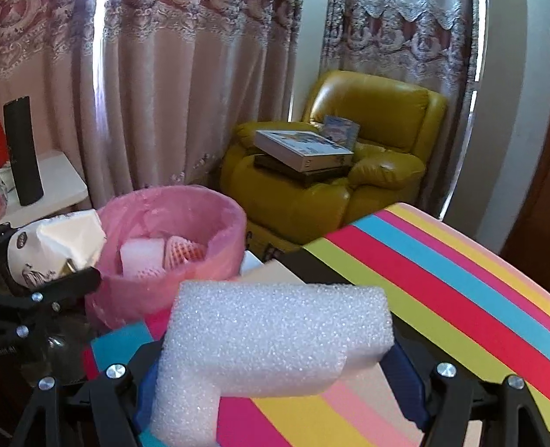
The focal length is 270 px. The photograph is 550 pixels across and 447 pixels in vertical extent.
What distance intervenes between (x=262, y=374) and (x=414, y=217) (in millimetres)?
485

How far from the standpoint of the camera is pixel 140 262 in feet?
1.19

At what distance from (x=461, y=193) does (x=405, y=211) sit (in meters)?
1.12

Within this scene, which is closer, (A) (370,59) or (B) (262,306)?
(B) (262,306)

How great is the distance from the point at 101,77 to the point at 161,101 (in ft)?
1.10

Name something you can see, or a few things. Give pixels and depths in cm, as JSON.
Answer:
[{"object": "mustard-yellow leather armchair", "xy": [370, 134], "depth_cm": 140.3}, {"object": "pink plastic liner", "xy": [195, 208], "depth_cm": 44.3}, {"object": "rainbow-striped table", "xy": [479, 309], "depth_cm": 26.8}]

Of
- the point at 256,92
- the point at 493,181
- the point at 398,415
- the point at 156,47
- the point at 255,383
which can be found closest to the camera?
the point at 255,383

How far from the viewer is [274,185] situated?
1126mm

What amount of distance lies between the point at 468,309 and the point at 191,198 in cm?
45.2

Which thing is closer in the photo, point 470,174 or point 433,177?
point 470,174

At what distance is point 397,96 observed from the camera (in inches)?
50.04

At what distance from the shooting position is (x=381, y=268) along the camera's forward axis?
1.104ft

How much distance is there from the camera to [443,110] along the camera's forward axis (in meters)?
1.23

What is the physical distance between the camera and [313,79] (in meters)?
1.69

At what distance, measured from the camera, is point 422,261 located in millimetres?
353

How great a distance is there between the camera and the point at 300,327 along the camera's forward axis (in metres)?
0.09

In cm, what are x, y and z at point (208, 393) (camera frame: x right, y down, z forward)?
(-2.3, 5.7, 7.6)

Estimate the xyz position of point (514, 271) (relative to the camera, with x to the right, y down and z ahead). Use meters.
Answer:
(0.430, 0.075, 0.336)
